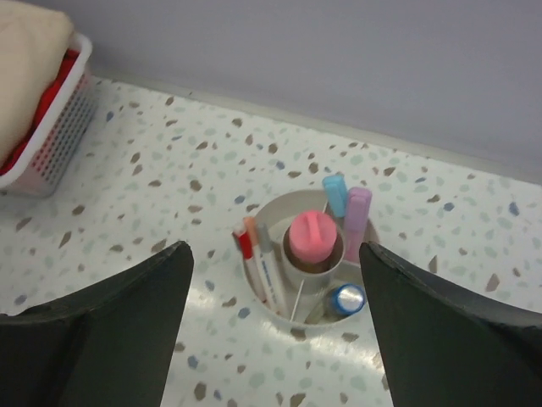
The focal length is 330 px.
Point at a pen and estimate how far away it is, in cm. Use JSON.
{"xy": [240, 231], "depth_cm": 33.3}
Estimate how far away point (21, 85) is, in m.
0.415
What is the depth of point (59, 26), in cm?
45.2
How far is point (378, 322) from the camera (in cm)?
12.7
